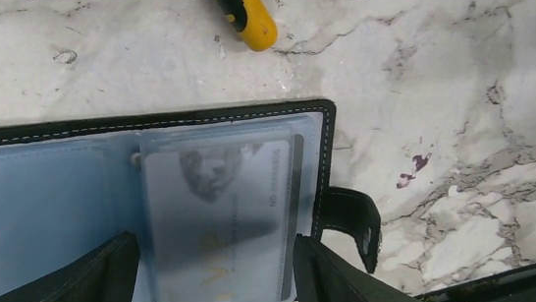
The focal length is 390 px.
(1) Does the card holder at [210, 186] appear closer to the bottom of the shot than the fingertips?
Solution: no
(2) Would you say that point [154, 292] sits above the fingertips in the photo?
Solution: no
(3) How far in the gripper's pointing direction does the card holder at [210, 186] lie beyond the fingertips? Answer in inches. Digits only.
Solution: 0.6
